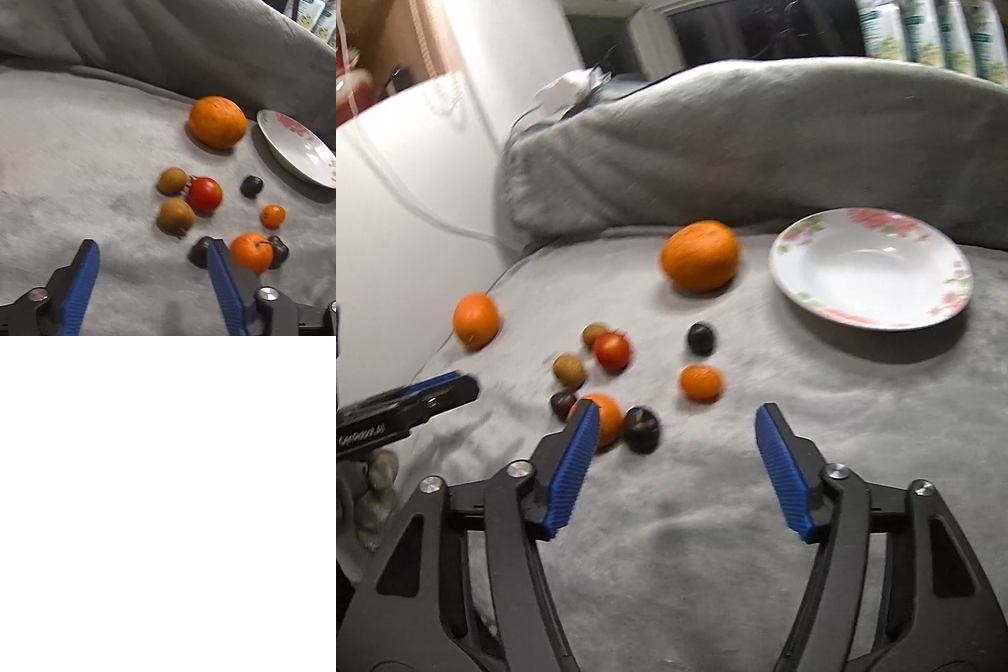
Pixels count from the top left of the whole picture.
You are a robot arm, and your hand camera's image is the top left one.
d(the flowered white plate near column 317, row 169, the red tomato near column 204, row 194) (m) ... 0.272
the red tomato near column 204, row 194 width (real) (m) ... 0.033
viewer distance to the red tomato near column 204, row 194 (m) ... 0.219
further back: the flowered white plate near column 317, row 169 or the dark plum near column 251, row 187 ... flowered white plate
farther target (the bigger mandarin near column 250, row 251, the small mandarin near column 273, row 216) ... small mandarin
